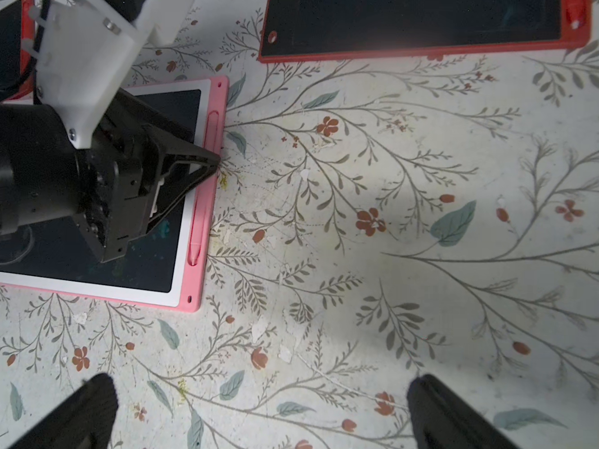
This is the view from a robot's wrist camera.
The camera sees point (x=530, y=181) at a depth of 20 cm.
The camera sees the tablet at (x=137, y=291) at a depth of 23 cm.
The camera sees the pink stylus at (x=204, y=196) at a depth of 24 cm.
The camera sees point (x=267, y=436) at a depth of 20 cm.
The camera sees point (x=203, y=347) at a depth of 22 cm.
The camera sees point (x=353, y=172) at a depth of 22 cm.
